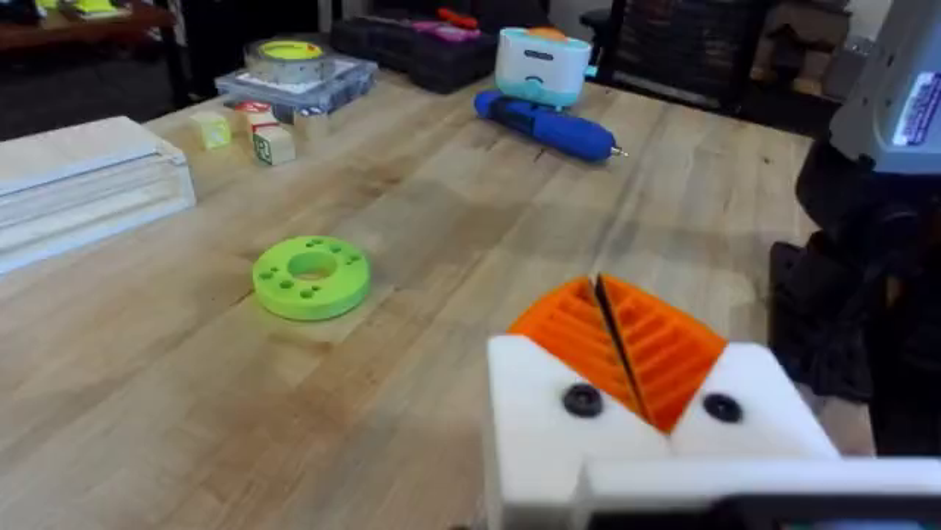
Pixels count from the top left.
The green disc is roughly 9 cm across.
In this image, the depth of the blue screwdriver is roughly 66 cm.
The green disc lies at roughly 44 cm from the camera.
